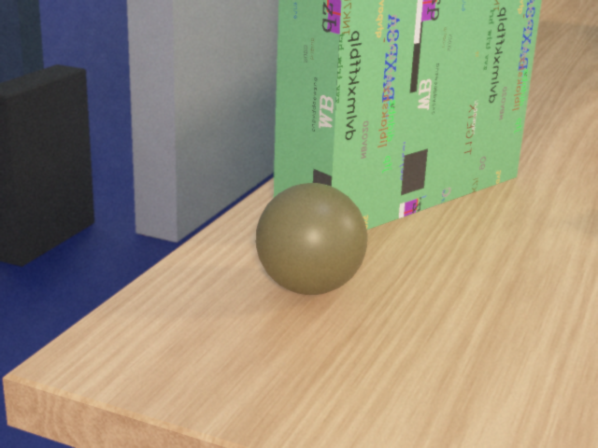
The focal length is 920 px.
<question>Give me the width of the ball, please.</question>
<answer>58 mm</answer>
